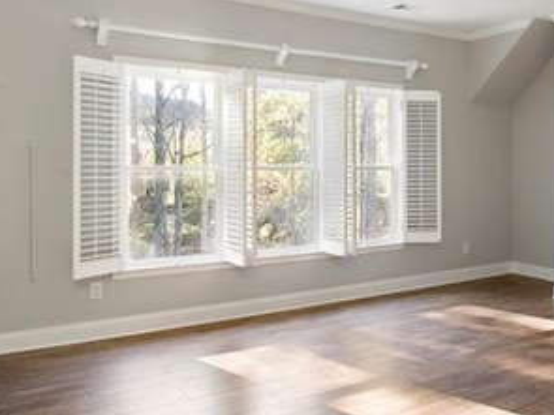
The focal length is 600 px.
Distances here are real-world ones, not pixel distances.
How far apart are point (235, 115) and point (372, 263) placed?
2.03m

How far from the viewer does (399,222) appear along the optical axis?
606cm

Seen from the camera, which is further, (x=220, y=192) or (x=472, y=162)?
(x=472, y=162)

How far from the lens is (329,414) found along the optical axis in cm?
315

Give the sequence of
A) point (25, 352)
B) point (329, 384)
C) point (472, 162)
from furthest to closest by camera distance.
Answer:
1. point (472, 162)
2. point (25, 352)
3. point (329, 384)

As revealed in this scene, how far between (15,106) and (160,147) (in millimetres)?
1081

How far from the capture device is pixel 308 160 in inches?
222

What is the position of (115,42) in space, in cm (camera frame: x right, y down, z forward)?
(-119, -125, 462)

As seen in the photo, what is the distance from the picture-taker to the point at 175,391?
11.7 ft

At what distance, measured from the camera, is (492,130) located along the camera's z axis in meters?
6.53

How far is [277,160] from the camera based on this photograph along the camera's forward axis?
5.45 metres

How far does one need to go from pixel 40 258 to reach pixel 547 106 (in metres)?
5.16

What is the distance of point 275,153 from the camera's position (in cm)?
543

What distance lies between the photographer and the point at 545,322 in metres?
4.67

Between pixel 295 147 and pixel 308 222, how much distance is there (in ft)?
2.36

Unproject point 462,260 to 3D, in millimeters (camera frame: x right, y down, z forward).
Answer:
(2066, 580, 6426)

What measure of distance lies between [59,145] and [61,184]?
28cm

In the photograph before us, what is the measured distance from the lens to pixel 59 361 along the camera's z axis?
4.18 meters

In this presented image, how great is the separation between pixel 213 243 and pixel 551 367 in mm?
2845

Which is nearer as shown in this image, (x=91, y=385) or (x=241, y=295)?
(x=91, y=385)

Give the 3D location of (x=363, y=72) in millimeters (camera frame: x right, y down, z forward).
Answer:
(855, -1327, 5708)

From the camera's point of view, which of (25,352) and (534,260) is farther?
(534,260)

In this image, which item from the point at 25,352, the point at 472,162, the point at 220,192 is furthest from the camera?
the point at 472,162
